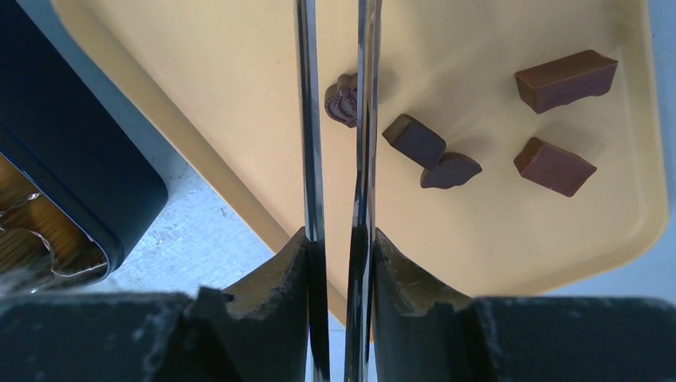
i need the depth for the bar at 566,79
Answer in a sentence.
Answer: The z-distance from the camera to the bar at 566,79 is 15.6 cm.
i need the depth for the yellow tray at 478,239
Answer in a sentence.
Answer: The z-distance from the camera to the yellow tray at 478,239 is 23.0 cm.
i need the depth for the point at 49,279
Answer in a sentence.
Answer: The z-distance from the camera to the point at 49,279 is 18.6 cm.
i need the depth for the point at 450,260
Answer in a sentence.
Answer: The z-distance from the camera to the point at 450,260 is 24.0 cm.
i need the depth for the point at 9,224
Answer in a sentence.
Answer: The z-distance from the camera to the point at 9,224 is 16.7 cm.
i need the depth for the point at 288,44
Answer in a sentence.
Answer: The z-distance from the camera to the point at 288,44 is 16.5 cm.
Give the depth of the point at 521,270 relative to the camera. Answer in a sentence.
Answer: From the viewpoint of this photo, the point at 521,270 is 24.6 cm away.
